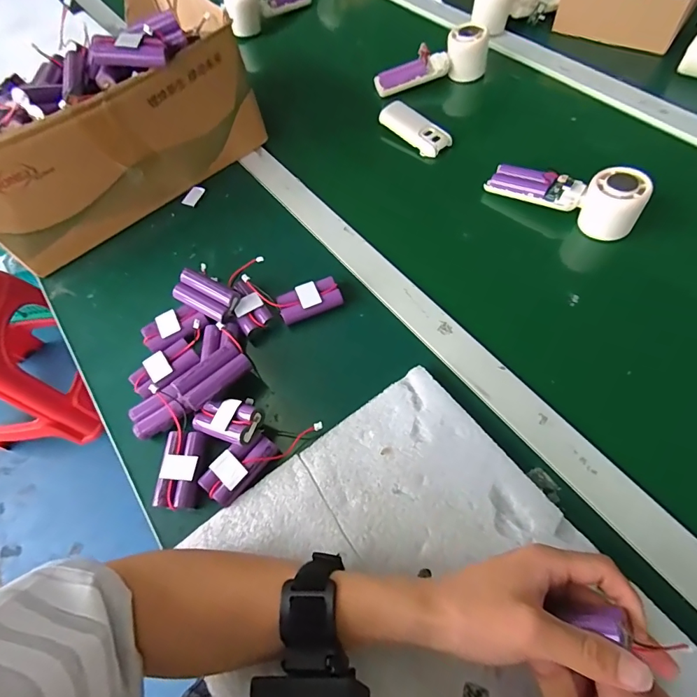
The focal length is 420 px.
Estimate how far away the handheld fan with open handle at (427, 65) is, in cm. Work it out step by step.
Edge pixels: (378, 94), (488, 40)
Actual size: about 18.5 cm
Size in the image = sqrt((488 - 378)^2 + (94 - 40)^2) = 123 px
Distance from the camera = focal length * actual size / size in the image = 420 * 18.5 / 123 = 63.2 cm
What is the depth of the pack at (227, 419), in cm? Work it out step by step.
Edge pixels: (192, 421), (261, 421)
Actual size: about 6.3 cm
Size in the image = 261 - 192 = 69 px
Distance from the camera = focal length * actual size / size in the image = 420 * 6.3 / 69 = 38.3 cm
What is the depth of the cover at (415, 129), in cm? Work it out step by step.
Edge pixels: (384, 107), (443, 149)
Actual size: about 9.8 cm
Size in the image = sqrt((443 - 384)^2 + (149 - 107)^2) = 72 px
Distance from the camera = focal length * actual size / size in the image = 420 * 9.8 / 72 = 57.2 cm
